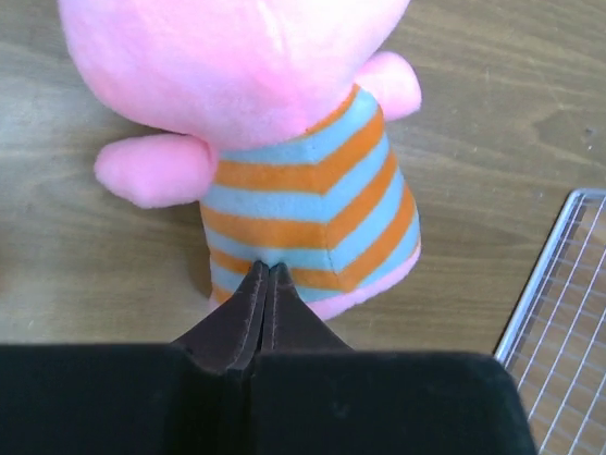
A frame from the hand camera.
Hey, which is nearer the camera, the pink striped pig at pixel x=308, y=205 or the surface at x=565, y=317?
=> The pink striped pig at pixel x=308, y=205, by the look of it.
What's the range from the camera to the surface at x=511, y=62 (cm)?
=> The surface at x=511, y=62 sits about 24 cm away.
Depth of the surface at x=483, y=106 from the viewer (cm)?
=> 24 cm or so.
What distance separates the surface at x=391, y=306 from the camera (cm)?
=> Maybe 24 cm.
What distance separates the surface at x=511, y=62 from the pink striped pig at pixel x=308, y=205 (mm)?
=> Roughly 181 mm in a straight line.
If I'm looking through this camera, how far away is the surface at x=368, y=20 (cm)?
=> Roughly 12 cm.
